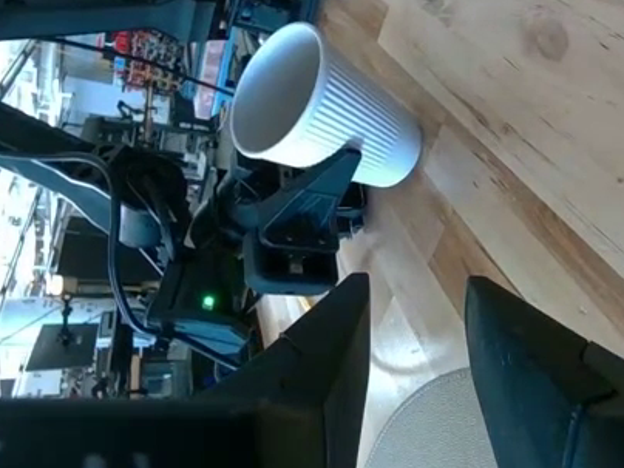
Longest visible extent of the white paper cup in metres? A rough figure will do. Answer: 0.12
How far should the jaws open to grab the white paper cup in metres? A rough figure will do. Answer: 0.07
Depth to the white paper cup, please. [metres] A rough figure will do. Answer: 0.32
